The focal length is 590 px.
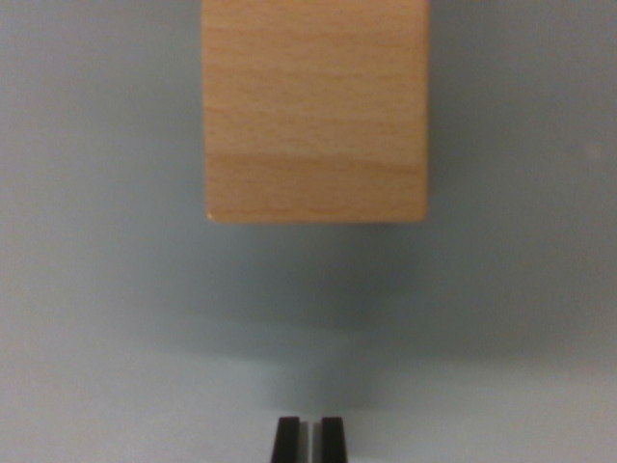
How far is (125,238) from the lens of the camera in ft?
0.523

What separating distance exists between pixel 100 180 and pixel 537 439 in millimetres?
137

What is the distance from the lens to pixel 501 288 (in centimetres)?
16.0

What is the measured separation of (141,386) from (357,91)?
3.94 inches

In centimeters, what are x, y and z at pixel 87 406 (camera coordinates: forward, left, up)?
(16.2, 6.1, -4.6)

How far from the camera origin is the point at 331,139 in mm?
116

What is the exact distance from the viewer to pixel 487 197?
0.158m

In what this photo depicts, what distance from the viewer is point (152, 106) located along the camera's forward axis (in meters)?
0.157

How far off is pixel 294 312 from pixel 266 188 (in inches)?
2.08

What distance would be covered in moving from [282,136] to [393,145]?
0.022 meters

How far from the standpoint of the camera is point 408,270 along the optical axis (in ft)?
0.524

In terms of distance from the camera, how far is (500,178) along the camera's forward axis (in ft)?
0.518

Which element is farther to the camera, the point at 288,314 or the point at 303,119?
the point at 288,314

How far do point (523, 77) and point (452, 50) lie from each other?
2.0 centimetres

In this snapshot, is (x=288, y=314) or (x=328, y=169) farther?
(x=288, y=314)

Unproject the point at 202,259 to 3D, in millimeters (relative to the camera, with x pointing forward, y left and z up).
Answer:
(160, 30, -6)

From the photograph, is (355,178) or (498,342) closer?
(355,178)

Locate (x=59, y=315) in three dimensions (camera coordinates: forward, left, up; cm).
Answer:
(16.1, 6.9, -2.1)

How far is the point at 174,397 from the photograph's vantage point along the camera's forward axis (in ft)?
0.531

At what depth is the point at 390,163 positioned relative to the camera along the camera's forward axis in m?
0.116

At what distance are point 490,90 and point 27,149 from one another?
0.406 ft
